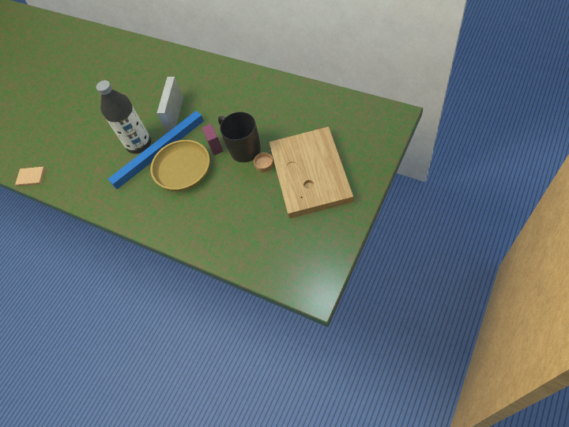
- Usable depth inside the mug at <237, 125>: 8 cm
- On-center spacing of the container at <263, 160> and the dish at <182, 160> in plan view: 20 cm
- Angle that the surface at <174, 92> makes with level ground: 89°
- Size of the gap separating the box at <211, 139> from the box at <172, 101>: 10 cm
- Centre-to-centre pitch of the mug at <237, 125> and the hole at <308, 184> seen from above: 20 cm
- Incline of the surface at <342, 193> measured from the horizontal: 0°
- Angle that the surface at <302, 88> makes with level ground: 0°
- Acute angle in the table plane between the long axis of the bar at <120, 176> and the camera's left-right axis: 44°
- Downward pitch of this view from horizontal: 59°
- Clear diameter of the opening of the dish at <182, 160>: 13 cm
